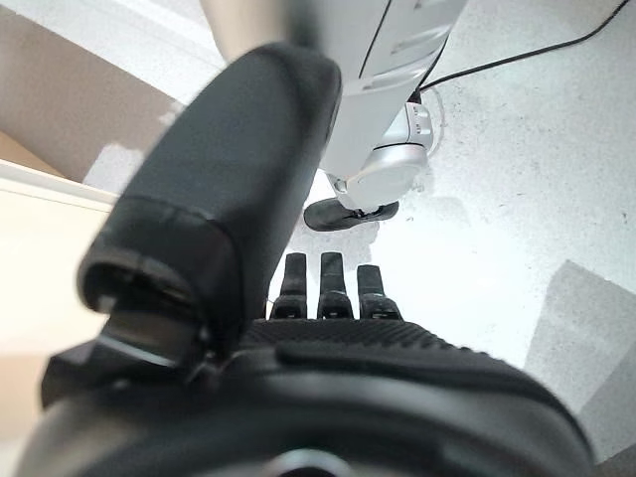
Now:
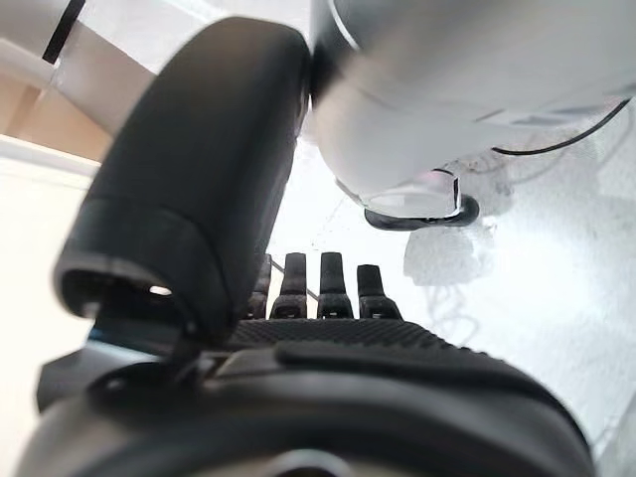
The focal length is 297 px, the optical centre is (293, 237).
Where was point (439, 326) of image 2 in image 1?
hidden
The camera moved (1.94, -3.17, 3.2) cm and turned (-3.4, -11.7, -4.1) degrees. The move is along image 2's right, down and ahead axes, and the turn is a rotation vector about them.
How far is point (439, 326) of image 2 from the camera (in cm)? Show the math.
Same point in image 1: hidden, so can't triangulate
Depth by eye ≈ 58.0 cm
